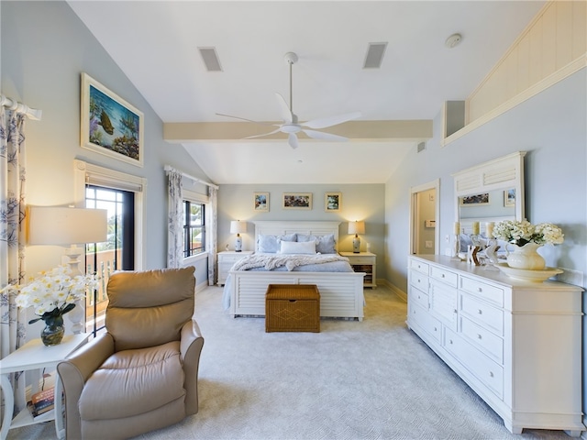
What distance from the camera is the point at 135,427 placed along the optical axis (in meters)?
1.55

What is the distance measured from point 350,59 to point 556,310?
113 inches

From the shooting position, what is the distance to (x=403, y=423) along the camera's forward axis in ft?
5.77

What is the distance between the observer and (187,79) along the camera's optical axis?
115 inches

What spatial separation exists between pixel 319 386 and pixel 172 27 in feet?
12.1

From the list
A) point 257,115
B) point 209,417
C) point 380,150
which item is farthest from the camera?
point 380,150

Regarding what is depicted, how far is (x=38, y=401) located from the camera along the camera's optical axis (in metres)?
1.68

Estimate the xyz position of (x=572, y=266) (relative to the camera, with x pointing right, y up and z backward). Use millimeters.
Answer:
(2092, -347, -1771)

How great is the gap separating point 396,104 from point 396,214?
240cm

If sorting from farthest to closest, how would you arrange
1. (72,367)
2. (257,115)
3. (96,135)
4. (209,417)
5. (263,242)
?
(263,242) → (257,115) → (96,135) → (209,417) → (72,367)

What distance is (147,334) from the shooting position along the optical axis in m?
2.03

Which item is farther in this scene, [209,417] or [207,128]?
[207,128]

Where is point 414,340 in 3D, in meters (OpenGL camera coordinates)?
(1.51, -1.51, -2.96)

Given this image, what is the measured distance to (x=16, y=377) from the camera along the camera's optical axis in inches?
69.6

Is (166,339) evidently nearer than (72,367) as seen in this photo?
No

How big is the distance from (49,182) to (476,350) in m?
3.96

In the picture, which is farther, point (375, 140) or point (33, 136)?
point (375, 140)

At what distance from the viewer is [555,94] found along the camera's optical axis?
187 centimetres

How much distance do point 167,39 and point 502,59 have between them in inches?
140

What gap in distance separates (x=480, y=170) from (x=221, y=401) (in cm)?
343

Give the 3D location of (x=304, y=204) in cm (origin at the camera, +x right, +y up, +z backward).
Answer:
(28, 37, -586)

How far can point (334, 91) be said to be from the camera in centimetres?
302

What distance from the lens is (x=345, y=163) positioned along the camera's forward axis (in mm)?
4996
